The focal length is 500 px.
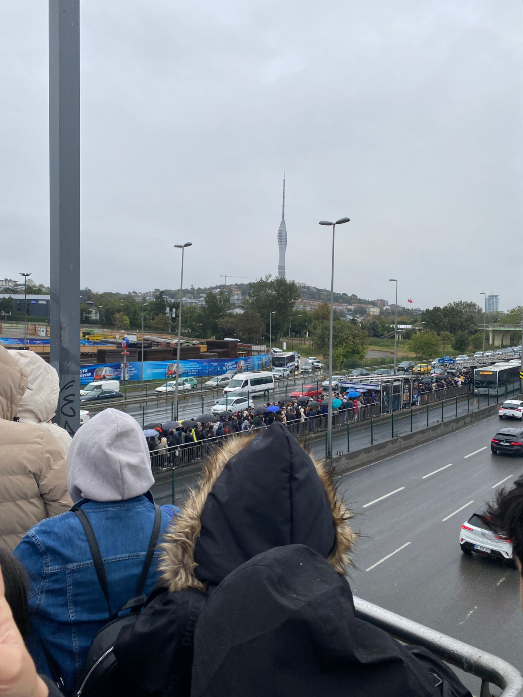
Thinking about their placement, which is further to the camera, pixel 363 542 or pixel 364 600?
pixel 363 542

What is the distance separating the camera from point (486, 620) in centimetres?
812

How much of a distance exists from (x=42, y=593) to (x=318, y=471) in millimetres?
866

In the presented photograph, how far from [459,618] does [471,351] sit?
69612 millimetres

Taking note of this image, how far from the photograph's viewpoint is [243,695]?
851 millimetres

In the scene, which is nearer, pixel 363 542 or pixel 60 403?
pixel 60 403

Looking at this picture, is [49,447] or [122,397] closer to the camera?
[49,447]

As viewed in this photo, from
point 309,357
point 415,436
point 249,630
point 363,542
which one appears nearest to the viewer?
point 249,630

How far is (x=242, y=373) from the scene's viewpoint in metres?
31.9

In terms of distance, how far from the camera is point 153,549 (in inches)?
62.3

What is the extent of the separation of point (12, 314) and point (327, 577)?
17.8 m

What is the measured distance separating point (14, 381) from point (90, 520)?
86 cm

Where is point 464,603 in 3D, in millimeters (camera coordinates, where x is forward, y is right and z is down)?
(8719, 3522, 4413)

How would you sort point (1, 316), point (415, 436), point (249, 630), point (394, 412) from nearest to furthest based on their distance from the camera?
1. point (249, 630)
2. point (1, 316)
3. point (415, 436)
4. point (394, 412)

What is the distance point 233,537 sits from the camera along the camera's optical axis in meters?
1.23

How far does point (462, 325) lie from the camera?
70.6 m

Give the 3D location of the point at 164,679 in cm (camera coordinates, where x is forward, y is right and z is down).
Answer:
(116, -22, 77)

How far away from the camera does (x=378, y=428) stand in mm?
22562

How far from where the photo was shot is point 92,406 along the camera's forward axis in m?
22.8

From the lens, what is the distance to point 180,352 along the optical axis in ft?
134

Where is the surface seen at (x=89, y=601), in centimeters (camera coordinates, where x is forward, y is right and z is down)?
(148, -51, 74)

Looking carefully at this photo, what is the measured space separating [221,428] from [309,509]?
15.6m

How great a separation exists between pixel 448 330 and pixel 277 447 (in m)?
73.8
